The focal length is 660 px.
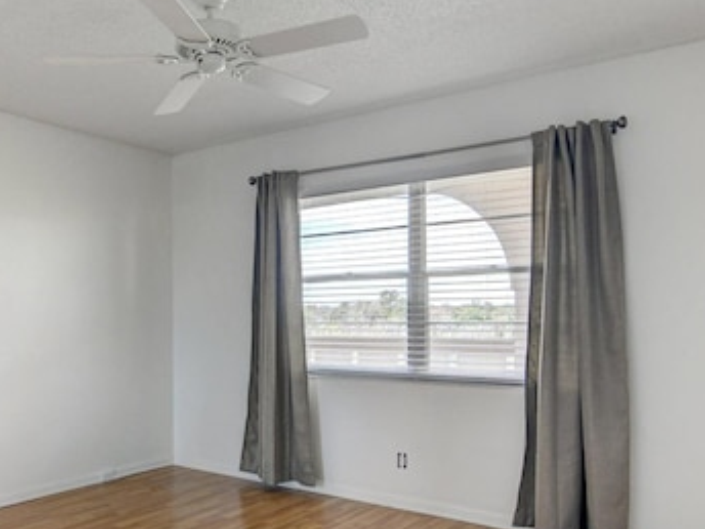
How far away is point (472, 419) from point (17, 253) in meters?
3.32

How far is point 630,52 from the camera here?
155 inches

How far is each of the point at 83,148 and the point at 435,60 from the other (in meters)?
2.80

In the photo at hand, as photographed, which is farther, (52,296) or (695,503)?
(52,296)

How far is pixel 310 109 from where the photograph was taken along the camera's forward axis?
15.2 feet

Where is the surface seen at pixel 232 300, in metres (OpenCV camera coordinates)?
(-1.01, 0.30, 5.39)

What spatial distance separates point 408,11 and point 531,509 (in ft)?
9.25

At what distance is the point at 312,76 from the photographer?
13.0 ft

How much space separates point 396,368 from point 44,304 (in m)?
2.60

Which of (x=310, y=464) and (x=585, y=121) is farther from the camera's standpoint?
(x=310, y=464)

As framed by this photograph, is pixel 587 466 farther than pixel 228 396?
No

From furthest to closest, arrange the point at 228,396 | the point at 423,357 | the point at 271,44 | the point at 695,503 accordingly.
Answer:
the point at 228,396 → the point at 423,357 → the point at 695,503 → the point at 271,44

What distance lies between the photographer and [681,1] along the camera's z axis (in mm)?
3318

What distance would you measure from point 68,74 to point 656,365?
3.69 m

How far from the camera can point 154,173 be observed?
562 cm

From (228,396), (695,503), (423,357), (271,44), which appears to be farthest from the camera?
(228,396)

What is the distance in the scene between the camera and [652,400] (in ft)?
12.5

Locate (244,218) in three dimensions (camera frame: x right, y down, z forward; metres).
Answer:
(-0.89, -0.38, 5.36)

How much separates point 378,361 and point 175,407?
206 centimetres

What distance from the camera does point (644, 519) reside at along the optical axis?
3.75m

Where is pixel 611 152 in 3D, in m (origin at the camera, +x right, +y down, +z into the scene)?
(1.40, -0.61, 3.94)

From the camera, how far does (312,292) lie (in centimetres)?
504

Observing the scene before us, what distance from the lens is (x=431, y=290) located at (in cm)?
449
